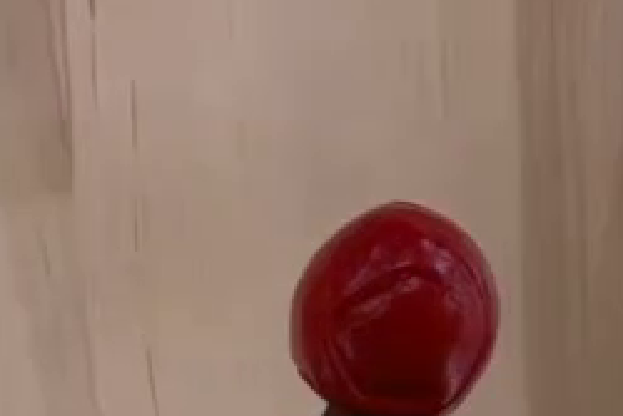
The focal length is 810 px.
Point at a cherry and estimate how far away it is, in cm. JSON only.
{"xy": [397, 300], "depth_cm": 9.1}
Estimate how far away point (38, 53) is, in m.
0.20
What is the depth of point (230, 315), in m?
0.21
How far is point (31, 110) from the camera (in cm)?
19.8
